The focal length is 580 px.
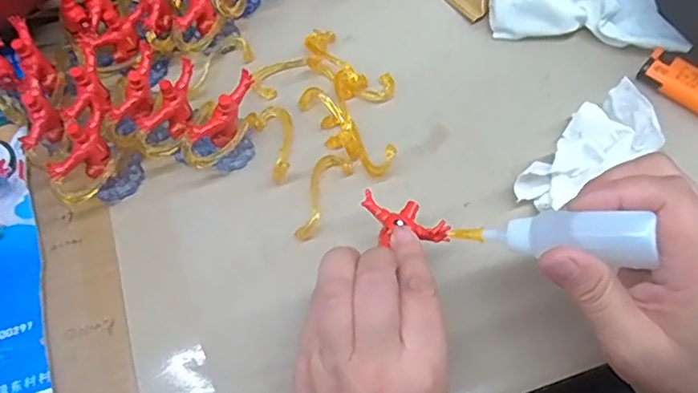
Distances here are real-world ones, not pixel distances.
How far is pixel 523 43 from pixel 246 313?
25.3 centimetres

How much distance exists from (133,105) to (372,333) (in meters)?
0.198

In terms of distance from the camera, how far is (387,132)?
1.198 ft

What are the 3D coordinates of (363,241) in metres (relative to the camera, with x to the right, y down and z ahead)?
(0.008, 0.025, 0.332)

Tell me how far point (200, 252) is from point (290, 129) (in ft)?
0.311

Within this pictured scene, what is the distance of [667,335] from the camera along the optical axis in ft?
0.779

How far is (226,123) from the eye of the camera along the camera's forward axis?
0.327 meters

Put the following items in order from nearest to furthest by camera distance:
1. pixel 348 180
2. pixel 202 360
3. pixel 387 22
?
1. pixel 202 360
2. pixel 348 180
3. pixel 387 22

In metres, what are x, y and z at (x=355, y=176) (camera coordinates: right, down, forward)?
(0.004, -0.012, 0.348)

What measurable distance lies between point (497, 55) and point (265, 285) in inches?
8.59

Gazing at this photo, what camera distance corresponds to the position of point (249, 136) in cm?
36.7

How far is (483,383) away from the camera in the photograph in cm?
29.6

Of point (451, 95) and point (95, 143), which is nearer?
point (95, 143)

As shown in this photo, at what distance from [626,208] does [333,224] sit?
0.505 feet

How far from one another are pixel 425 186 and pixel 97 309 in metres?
0.198

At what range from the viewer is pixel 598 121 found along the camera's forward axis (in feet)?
1.142

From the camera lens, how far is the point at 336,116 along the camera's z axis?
0.364 meters

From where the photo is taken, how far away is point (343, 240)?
0.331 metres

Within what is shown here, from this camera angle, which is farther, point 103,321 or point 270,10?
point 270,10

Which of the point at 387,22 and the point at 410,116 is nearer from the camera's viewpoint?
the point at 410,116

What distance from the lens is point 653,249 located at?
0.228 metres

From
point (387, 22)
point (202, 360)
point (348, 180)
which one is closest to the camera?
point (202, 360)

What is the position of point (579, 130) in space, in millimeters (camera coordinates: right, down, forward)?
(139, -40, 351)
